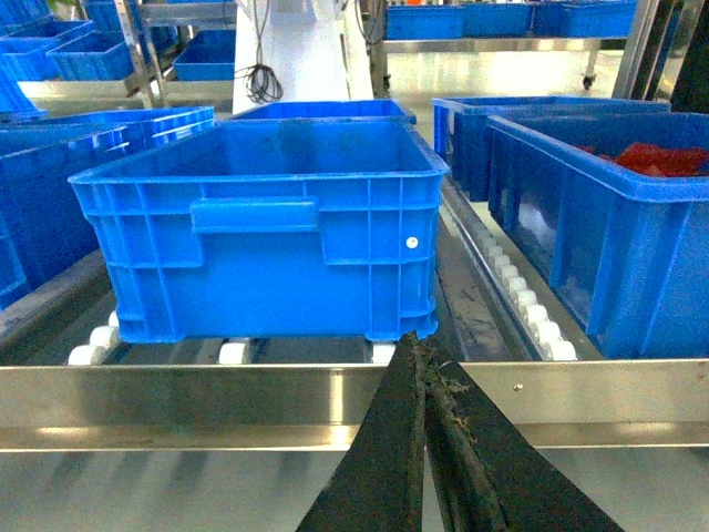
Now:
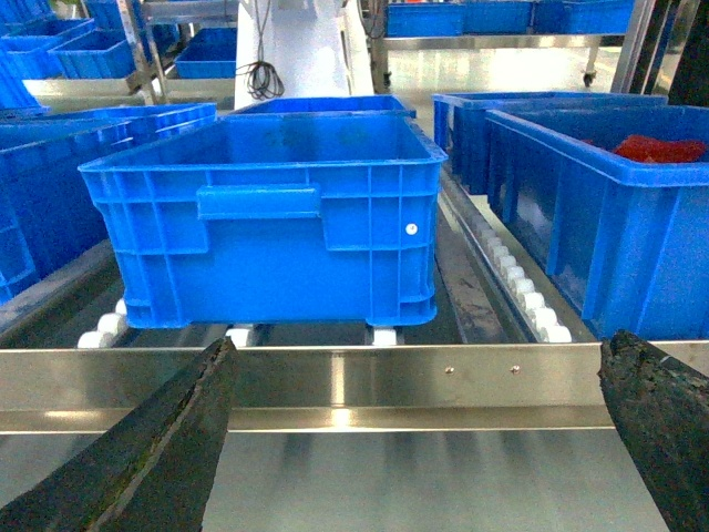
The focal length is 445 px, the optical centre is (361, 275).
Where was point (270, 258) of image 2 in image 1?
[267, 272]
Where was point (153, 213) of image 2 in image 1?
[146, 226]
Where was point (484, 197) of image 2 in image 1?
[485, 204]
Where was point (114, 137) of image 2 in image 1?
[110, 143]
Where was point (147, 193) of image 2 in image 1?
[140, 205]
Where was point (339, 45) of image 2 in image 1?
[338, 48]
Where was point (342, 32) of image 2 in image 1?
[342, 35]
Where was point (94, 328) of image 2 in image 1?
[86, 342]
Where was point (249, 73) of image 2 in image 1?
[248, 76]
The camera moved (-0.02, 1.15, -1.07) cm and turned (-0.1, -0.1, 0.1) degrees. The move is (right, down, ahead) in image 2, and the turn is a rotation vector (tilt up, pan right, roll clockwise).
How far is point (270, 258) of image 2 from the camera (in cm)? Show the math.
Match in image 1: (267, 272)
Lens distortion: small
With the camera's turn undone = (267, 272) rotated by (0.1, 0.1, -0.1) degrees = (268, 271)
Disparity in y = 271 - 258 = 13 px
Pixels from centre = 271 - 275 = -4 px
Depth = (focal length * move down - pixels from centre * move ahead) / disparity = (445 * 1.15 - (-4) * (-1.07)) / 13 = (511.75 - 4.28) / 13 = 507.47 / 13 = 39.0 cm
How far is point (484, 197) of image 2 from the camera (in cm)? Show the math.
Match in image 1: (485, 204)
Lens distortion: small
With the camera's turn undone = (485, 204) rotated by (0.1, 0.1, -0.1) degrees = (486, 203)
Disparity in y = 203 - 197 = 6 px, too small to triangulate
Depth ≈ 87.8 cm
